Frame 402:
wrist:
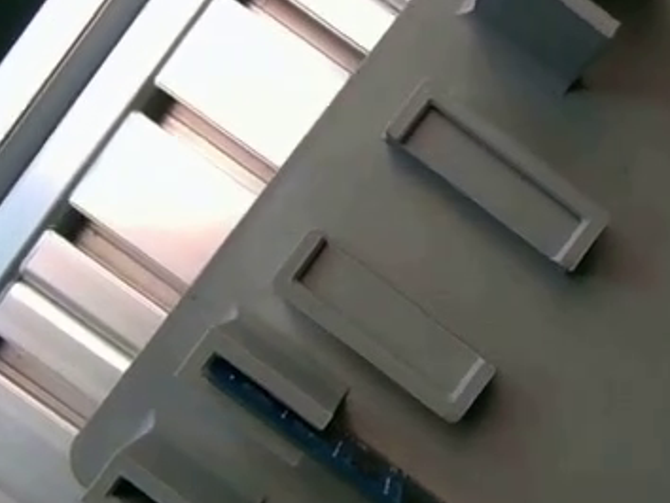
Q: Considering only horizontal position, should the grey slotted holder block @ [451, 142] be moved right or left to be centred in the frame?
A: left
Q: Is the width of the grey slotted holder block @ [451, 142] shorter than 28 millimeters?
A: yes
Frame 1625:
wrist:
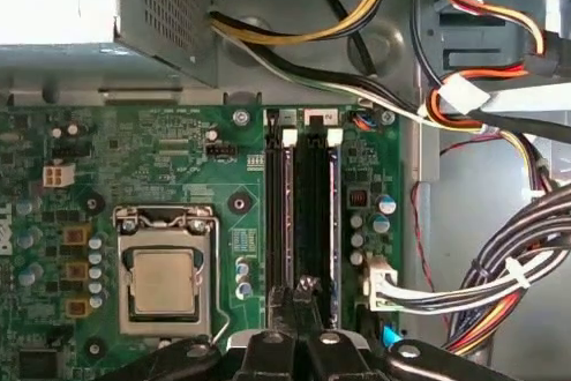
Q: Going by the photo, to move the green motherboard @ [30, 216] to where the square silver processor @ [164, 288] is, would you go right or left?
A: right
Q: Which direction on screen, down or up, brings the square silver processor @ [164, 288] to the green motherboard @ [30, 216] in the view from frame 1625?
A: up
